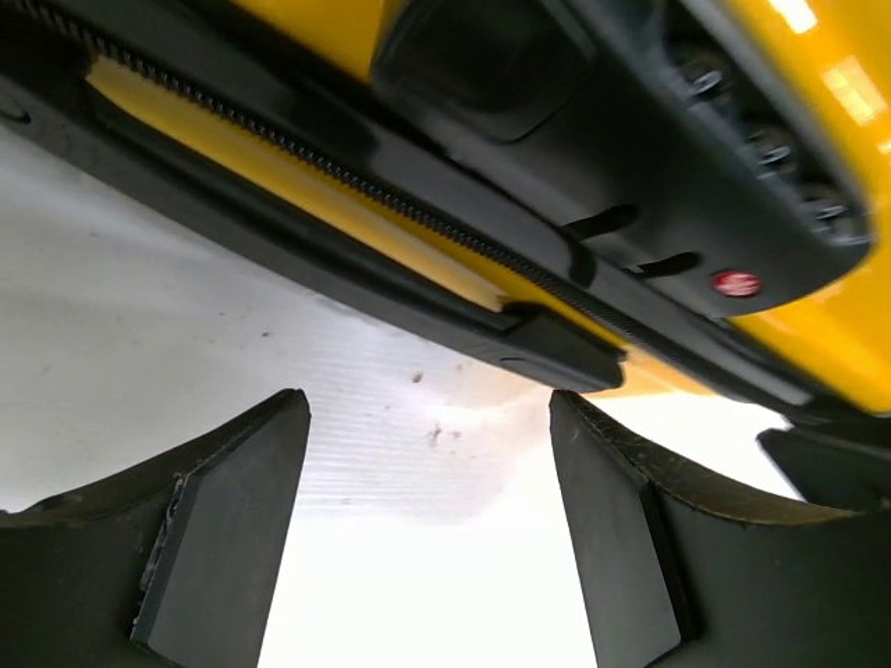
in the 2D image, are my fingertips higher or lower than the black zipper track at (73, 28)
The fingertips are lower in the 2D image.
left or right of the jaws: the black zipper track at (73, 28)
The answer is left.
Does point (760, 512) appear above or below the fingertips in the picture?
Point (760, 512) appears below the fingertips in the picture.
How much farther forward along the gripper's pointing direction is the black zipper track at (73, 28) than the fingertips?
About 10 millimetres.
